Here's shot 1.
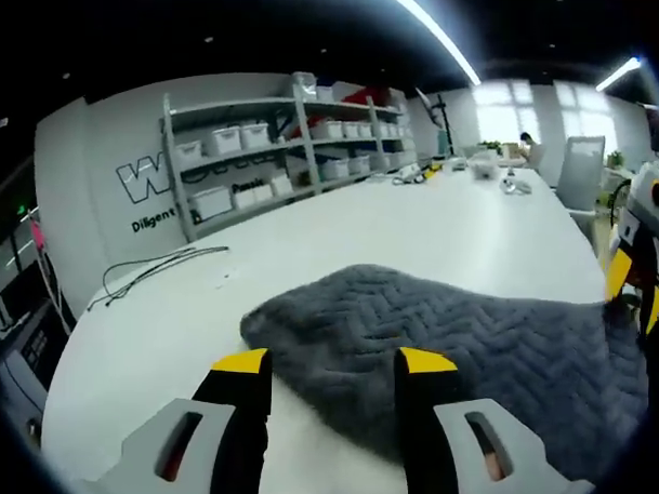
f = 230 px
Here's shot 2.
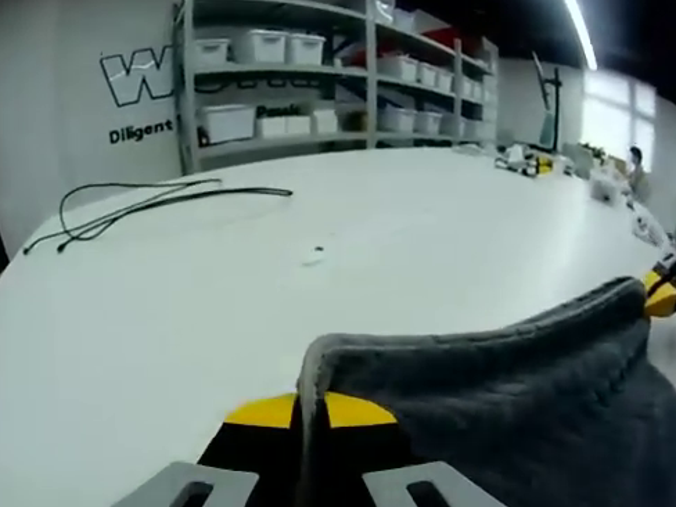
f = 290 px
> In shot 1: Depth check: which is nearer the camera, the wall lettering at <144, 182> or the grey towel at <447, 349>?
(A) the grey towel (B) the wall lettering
(A) the grey towel
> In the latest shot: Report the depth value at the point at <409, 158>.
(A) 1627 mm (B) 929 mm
(B) 929 mm
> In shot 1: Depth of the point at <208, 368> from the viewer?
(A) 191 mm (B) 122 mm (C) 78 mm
(A) 191 mm
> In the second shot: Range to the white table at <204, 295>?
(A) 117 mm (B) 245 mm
(B) 245 mm
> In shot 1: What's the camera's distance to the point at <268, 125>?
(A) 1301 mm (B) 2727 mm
(B) 2727 mm
